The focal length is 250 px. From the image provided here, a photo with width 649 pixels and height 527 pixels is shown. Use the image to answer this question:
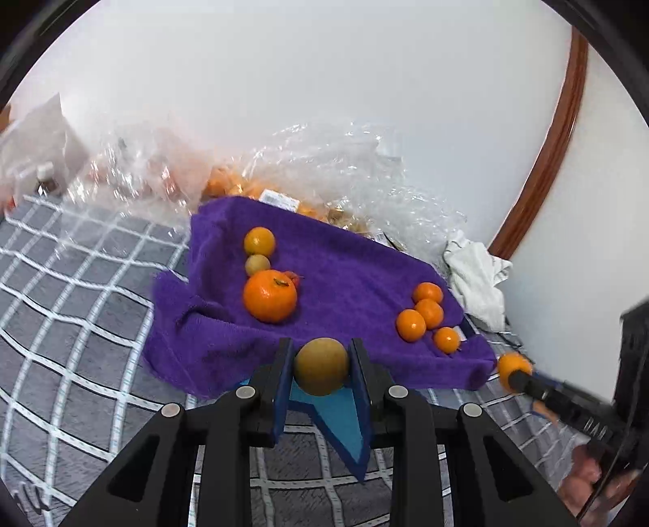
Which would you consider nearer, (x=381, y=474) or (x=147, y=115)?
(x=381, y=474)

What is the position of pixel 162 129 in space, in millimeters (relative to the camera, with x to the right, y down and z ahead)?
(-217, -209, 241)

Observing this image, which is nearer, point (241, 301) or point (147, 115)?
point (241, 301)

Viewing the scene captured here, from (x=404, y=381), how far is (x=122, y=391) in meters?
0.210

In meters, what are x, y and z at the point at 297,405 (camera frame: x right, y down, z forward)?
(-0.016, 0.084, 0.154)

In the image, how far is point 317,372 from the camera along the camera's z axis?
10.2cm

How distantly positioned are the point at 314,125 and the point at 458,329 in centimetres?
38.0

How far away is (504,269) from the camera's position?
15.76 inches

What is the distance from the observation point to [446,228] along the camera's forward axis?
0.456m

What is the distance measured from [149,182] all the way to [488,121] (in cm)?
67.4

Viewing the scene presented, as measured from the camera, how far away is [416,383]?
0.203 meters

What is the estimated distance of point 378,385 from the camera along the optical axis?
0.264 ft

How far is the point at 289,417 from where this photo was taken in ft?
0.472

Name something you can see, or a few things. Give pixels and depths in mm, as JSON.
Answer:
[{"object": "big orange", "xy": [270, 296], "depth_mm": 177}, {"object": "dull yellow-brown fruit", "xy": [321, 366], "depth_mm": 102}]

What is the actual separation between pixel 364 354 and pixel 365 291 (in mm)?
205

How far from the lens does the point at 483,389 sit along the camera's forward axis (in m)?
0.245

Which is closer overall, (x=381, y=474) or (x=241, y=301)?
(x=381, y=474)

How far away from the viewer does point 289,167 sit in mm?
370
